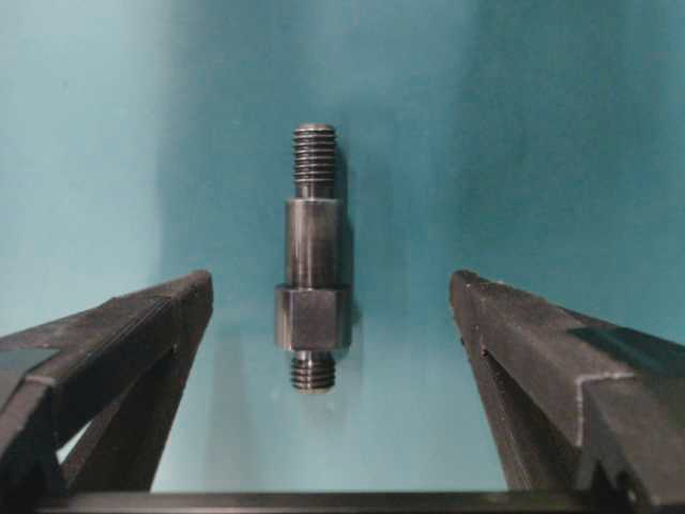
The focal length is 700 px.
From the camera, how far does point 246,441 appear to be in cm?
18.9

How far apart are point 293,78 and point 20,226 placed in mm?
82

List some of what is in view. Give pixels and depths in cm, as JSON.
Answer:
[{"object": "shaft", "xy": [313, 258], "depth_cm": 16.8}]

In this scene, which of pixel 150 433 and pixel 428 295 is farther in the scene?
pixel 428 295

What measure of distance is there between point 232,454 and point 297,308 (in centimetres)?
4.9

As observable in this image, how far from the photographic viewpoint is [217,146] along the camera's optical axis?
0.18 m

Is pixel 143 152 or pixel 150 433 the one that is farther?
pixel 143 152

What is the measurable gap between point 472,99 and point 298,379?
0.08 meters

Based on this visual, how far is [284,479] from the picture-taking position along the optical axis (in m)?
0.19

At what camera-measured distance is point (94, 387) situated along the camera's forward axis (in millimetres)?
95

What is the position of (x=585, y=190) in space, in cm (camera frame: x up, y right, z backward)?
(2.0, 6.5, -18.3)

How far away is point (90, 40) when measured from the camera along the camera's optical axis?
177 millimetres

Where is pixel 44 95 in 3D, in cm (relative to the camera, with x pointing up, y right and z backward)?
(4.4, -7.5, -17.9)

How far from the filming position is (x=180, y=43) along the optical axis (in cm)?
17.7

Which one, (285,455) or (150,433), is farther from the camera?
(285,455)

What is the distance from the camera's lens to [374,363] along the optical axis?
0.614ft

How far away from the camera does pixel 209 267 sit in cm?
18.3
